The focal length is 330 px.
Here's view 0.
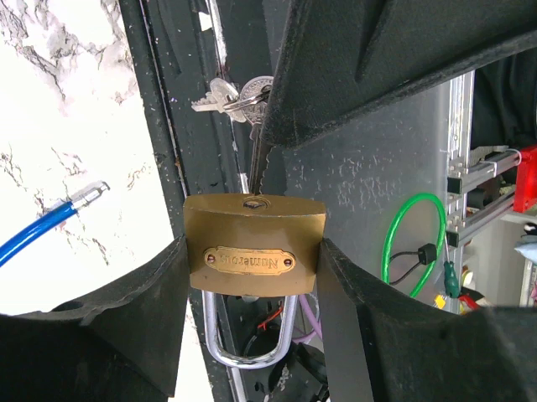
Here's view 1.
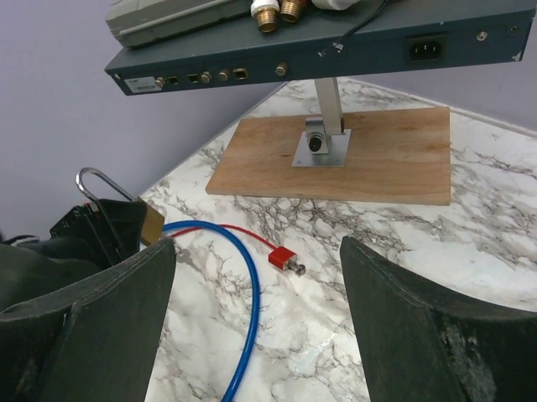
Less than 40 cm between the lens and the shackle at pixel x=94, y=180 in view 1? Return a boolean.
False
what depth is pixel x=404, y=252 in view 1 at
47.2 cm
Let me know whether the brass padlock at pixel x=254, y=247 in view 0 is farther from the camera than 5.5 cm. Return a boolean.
True
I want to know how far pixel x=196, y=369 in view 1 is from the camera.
45.8 cm
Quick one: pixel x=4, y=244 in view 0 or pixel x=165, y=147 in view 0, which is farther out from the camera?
Pixel x=165, y=147 in view 0
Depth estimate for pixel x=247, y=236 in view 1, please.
57.6 cm
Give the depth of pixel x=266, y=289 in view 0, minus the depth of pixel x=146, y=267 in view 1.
2.9 cm
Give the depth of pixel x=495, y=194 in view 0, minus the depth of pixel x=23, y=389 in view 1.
70.1 cm
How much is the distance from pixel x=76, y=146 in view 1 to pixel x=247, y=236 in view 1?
39.8 cm
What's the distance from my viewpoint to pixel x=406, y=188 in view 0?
56.4 cm
